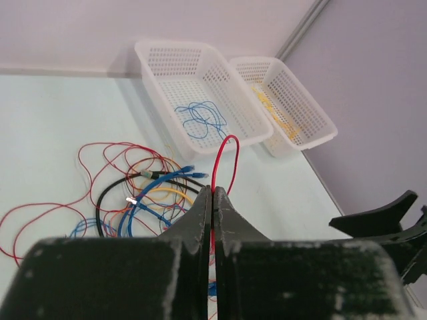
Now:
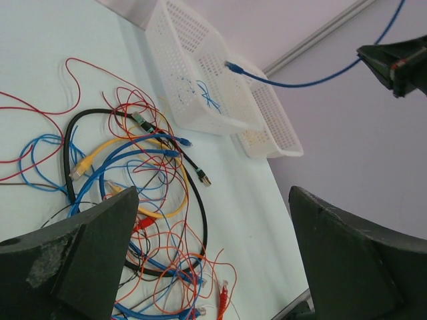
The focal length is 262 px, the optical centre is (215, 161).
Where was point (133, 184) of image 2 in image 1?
[150, 235]
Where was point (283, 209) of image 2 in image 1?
[325, 197]
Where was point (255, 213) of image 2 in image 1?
[285, 216]
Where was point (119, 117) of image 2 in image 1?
[131, 179]
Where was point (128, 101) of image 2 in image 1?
[137, 160]
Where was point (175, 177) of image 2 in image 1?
hidden
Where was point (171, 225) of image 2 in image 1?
hidden
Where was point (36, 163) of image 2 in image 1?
hidden
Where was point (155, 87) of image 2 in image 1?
[160, 132]
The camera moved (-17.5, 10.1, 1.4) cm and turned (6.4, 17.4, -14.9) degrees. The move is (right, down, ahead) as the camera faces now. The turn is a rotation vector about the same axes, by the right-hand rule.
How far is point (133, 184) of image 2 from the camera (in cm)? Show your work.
In image 1: (150, 235)
Lens distortion: small
Without the rotation = (150, 235) rotated by (-6.4, -17.4, 14.9) degrees = (26, 247)
Parallax in x = 26 - 133 = -107 px
Pixels from centre = 26 - 215 = -189 px
Depth = (focal length · move right - pixels from centre · move ahead) / parallax = (262 · (-17.5) - (-189) · 1.4) / (-107) = (-4585 - (-264.6)) / (-107) = -4320.4 / (-107) = 40.4 cm
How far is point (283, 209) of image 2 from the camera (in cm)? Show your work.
In image 1: (325, 197)
Lens distortion: small
Without the rotation = (325, 197) rotated by (-6.4, -17.4, 14.9) degrees = (226, 240)
Parallax in x = 226 - 283 = -57 px
Pixels from centre = 226 - 215 = 11 px
Depth = (focal length · move right - pixels from centre · move ahead) / parallax = (262 · (-17.5) - 11 · 1.4) / (-57) = (-4585 - 15.4) / (-57) = -4600.4 / (-57) = 80.7 cm
